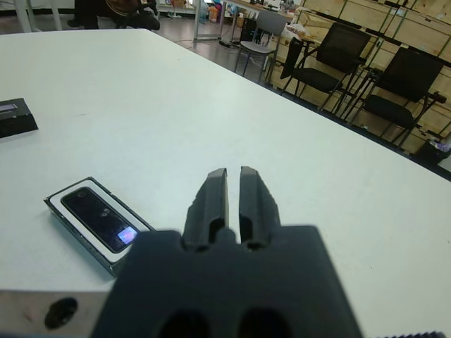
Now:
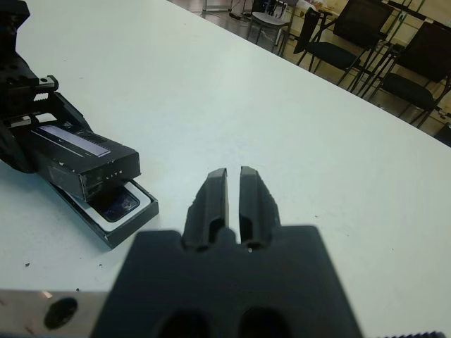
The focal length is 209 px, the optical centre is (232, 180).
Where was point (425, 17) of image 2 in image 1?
[401, 43]
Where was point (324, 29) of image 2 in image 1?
[308, 56]
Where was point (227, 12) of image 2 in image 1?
[217, 40]
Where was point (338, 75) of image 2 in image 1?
[323, 98]
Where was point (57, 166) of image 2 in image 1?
moved
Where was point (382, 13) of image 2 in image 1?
[360, 40]
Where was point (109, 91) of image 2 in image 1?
[109, 125]
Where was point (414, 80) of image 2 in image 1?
[394, 101]
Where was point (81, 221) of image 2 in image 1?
[86, 252]
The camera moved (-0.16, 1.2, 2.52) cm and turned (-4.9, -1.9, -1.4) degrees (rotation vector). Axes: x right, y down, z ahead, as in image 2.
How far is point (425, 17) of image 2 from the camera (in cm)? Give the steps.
In image 1: (401, 43)
Lens distortion: too large to triangulate
Estimated depth ≈ 188.9 cm
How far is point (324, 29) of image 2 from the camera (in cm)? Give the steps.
In image 1: (308, 56)
Lens distortion: small
Without the rotation = (308, 56) rotated by (4.9, 1.9, 1.4) degrees = (324, 31)
Shift in y = 31 - 29 = 2 px, too small to triangulate
Estimated depth ≈ 231.8 cm
